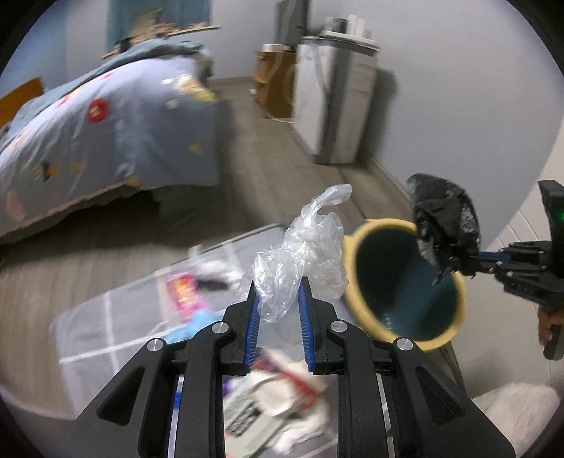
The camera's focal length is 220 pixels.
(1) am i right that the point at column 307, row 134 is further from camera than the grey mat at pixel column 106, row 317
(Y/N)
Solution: Y
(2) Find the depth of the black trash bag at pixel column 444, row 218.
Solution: about 0.176 m
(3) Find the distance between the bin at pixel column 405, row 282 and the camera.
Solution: about 0.460 m
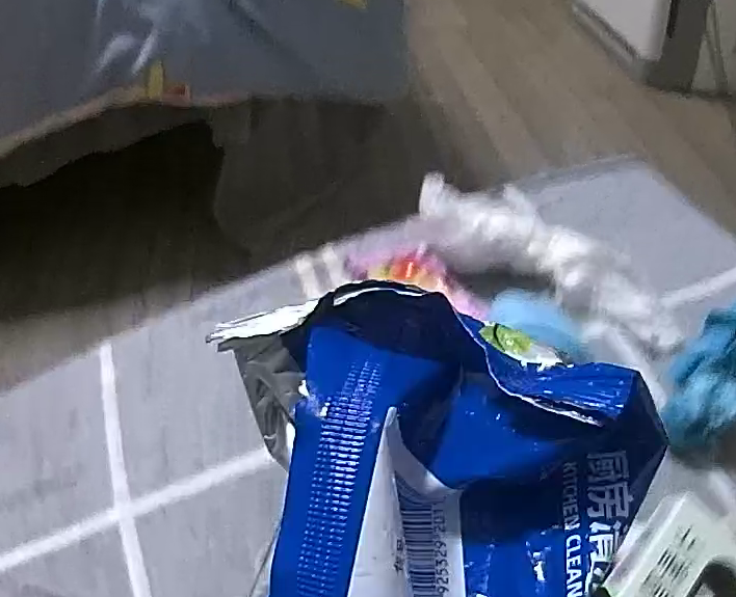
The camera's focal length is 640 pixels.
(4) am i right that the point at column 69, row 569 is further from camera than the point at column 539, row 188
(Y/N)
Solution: N
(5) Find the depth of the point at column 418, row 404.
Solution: about 0.114 m
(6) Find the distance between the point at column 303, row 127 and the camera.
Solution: about 0.708 m
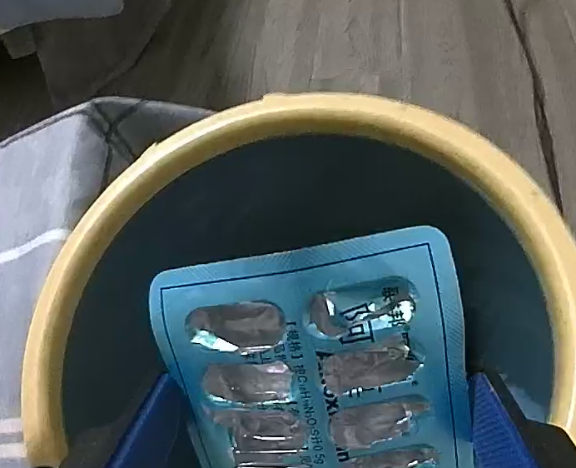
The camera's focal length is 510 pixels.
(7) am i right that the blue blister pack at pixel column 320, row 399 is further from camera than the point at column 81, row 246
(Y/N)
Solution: N
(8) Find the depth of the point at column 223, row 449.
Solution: about 0.106 m
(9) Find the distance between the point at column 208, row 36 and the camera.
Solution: about 0.756 m
